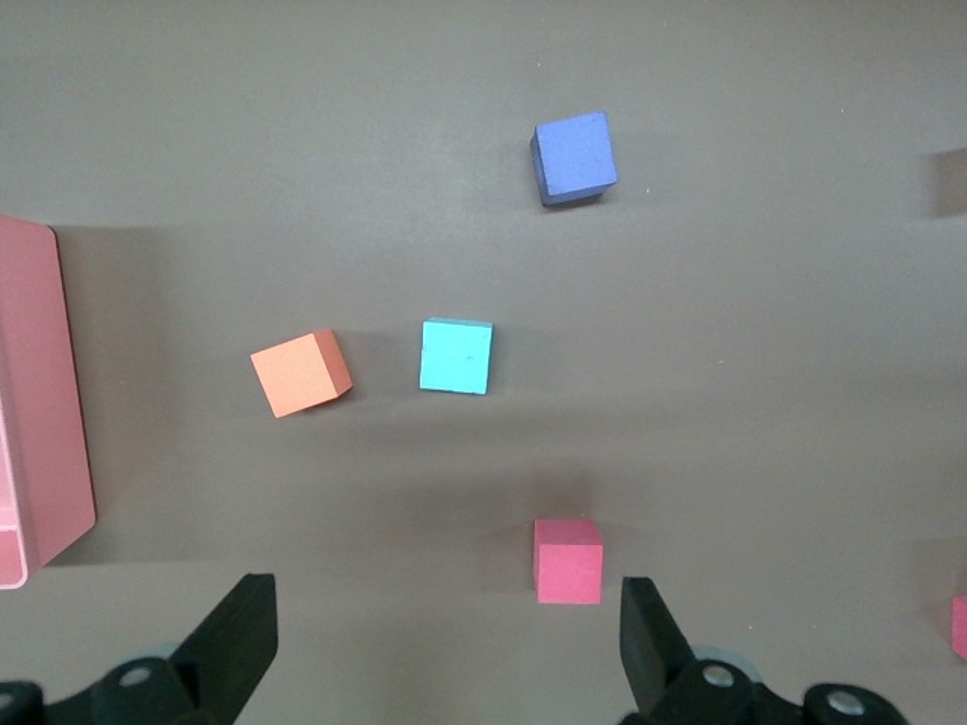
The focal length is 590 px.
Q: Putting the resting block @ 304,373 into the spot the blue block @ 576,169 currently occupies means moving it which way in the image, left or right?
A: Right.
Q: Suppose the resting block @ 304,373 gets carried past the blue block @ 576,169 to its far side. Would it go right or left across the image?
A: Right.
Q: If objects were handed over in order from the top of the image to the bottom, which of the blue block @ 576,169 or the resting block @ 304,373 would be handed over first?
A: The blue block.
